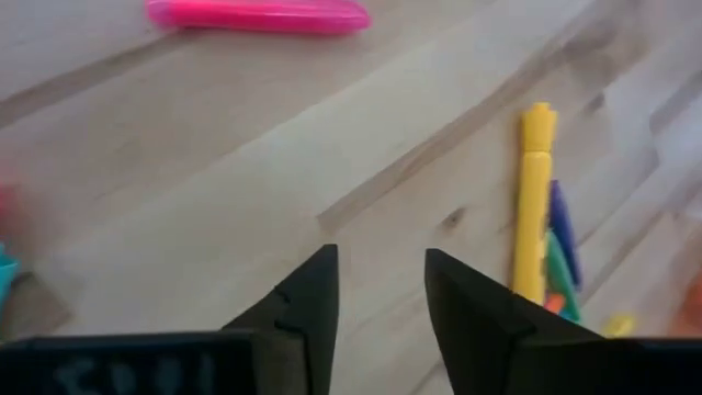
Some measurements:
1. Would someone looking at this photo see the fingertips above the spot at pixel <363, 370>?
Yes.
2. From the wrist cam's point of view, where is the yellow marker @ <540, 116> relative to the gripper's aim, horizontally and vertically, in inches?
Right 3.9 in, then up 1.2 in.
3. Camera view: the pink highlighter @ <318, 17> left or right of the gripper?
Left.
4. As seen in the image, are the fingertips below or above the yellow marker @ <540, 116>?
Below.
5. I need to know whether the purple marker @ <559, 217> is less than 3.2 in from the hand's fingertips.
No.
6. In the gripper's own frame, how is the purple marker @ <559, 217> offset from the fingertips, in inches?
Right 4.8 in, then down 1.2 in, then forward 4.4 in.
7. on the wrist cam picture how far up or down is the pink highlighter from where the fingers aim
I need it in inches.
Up 3.1 in.
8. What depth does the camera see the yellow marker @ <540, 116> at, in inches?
8.2 in.
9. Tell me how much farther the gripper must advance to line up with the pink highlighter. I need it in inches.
2.7 in.
